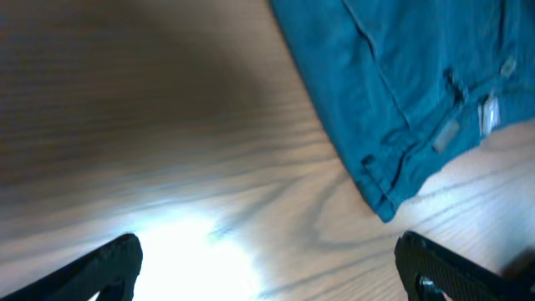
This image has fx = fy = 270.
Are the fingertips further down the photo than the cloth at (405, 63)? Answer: yes
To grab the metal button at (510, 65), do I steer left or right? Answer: right
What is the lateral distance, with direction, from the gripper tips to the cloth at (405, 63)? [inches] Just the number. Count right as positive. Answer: 4.5
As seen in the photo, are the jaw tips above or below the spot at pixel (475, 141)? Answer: below
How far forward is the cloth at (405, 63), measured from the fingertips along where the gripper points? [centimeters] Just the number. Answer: 16.6
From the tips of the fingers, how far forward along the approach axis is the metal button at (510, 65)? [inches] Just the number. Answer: 9.9
